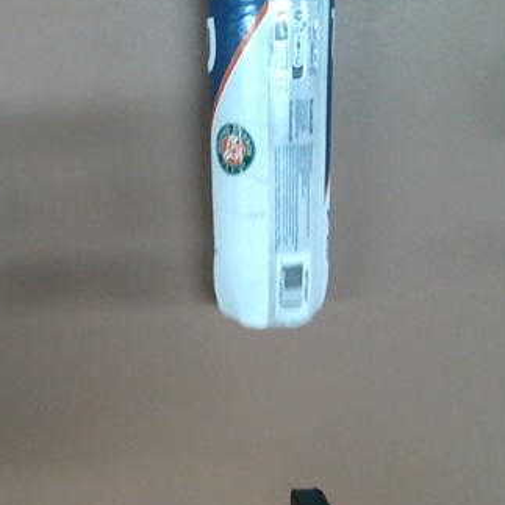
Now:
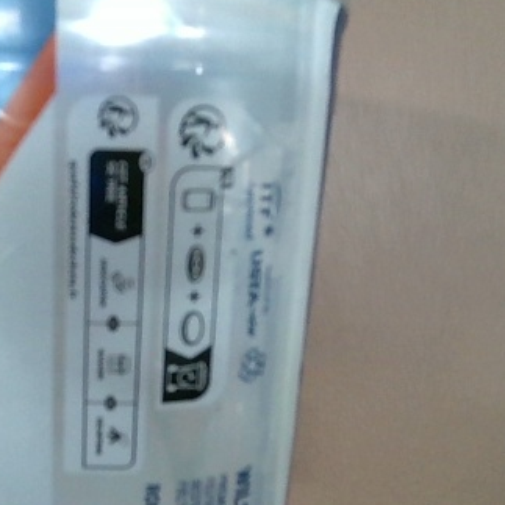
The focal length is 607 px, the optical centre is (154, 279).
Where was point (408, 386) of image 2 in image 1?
[401, 38]
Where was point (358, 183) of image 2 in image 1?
out of view
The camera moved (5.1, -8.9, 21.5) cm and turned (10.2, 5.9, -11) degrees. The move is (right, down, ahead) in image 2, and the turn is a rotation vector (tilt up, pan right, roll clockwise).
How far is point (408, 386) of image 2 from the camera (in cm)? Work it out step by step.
Match in image 1: (401, 38)
Lens distortion: small
With the camera's turn undone = (401, 38) rotated by (-10.2, -5.9, 11) degrees = (350, 203)
Disparity in y = 203 - 386 = -183 px
Pixels from centre = 203 - 279 = -76 px
Depth = (focal length × move down - pixels from centre × move ahead) / disparity = (607 × (-8.9) - (-76) × 21.5) / (-183) = (-5402.3 - (-1634)) / (-183) = -3768.3 / (-183) = 20.6 cm
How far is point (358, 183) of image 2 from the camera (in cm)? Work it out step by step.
Match in image 1: out of view, so can't triangulate
Depth by eye ≈ 18.9 cm
